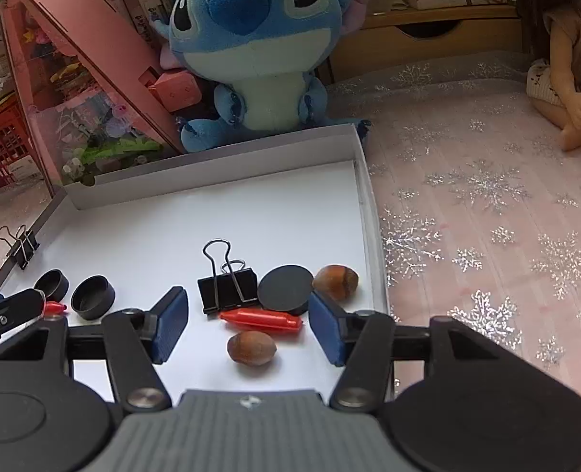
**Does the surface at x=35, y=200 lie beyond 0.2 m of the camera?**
Yes

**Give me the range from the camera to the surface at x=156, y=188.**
That's 31.0 cm.

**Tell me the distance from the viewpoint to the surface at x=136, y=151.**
The camera is 31.3 cm from the surface at x=136, y=151.

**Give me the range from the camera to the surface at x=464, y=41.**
31.2 cm, roughly.

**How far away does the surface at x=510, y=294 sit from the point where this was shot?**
Looks like 16.8 cm.

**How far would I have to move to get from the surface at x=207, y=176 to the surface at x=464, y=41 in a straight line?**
roughly 30.8 cm

